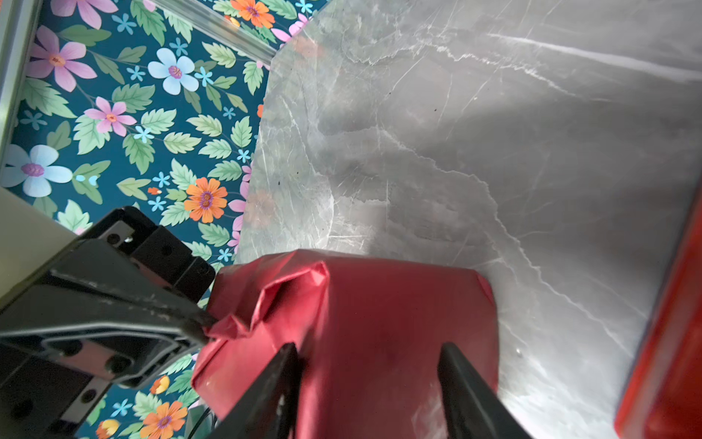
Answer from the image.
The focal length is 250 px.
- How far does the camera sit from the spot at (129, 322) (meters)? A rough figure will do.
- 0.11m
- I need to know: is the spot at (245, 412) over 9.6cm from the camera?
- no
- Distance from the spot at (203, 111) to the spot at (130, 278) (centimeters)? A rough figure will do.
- 63cm
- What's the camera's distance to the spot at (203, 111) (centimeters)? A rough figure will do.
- 62cm
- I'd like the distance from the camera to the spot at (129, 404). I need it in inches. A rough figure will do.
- 24in
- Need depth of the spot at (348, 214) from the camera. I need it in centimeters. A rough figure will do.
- 30cm
